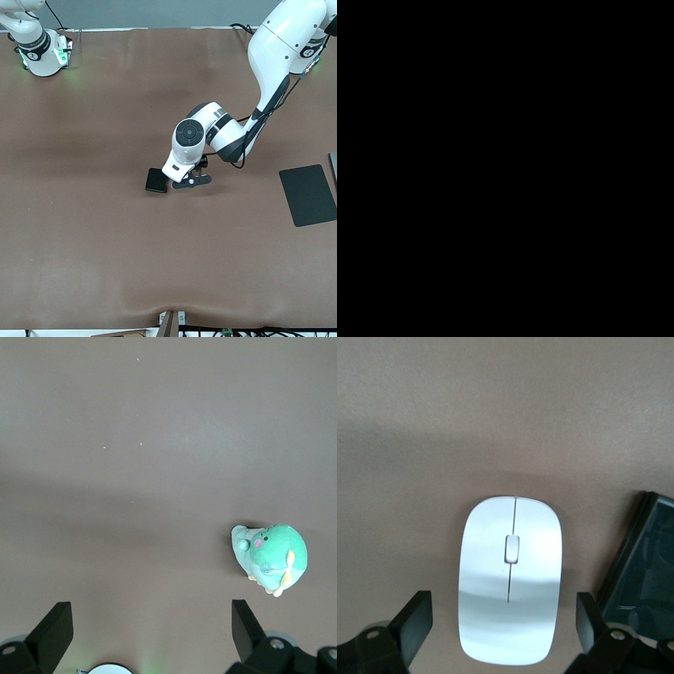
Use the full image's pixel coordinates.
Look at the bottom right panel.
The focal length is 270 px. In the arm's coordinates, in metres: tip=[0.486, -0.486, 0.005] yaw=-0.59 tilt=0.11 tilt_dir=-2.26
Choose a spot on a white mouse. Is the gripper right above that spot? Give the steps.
White mouse: at (509, 576)
Going straight down, the gripper lands at: (503, 611)
Error right in the image ~ 0.005 m
Error up in the image ~ 0.029 m
Image right, in the arm's axes = (cos(yaw), sin(yaw)) = (cos(-0.59), sin(-0.59)) = (0.831, -0.556)
Image up, in the arm's axes = (-sin(yaw), cos(yaw)) = (0.556, 0.831)
Move = error right * image right + error up * image up = 0.005 * (0.831, -0.556) + 0.029 * (0.556, 0.831) = (0.020, 0.021) m
New position = tip + move = (0.486, -0.486) + (0.020, 0.021) = (0.506, -0.465) m
Distance to move = sqrt(0.020**2 + 0.021**2) = 0.029 m
Lined up (within 0.02 m)? 0.029 >= 0.02, so no
